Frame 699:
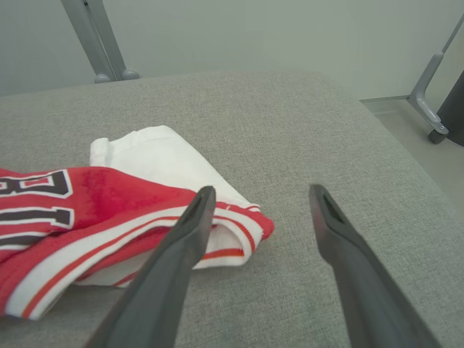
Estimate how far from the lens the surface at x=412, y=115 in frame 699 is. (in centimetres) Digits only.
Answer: 90.0
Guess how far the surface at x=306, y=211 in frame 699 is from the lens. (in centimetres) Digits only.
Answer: 20.0
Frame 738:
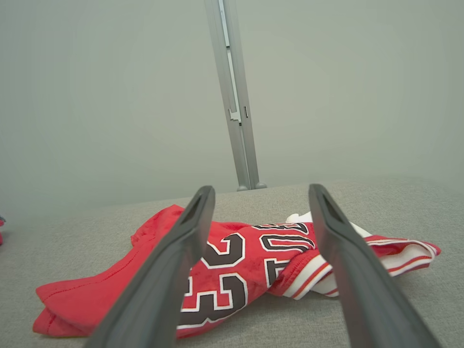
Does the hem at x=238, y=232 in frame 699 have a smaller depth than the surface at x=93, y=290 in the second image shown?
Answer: Yes.
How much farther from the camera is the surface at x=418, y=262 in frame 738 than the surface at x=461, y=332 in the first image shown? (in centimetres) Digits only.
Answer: 4.9
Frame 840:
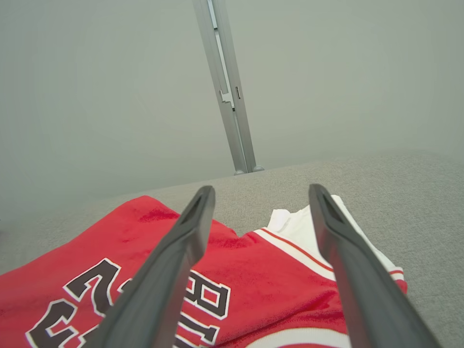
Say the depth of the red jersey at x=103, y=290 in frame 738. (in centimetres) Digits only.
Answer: 25.5
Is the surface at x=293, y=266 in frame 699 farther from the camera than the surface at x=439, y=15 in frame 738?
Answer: No.
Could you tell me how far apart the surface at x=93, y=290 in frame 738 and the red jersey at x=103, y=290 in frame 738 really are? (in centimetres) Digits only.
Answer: 1.0
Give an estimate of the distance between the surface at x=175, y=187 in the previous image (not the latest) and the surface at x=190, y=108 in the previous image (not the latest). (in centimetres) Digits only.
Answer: 28.2
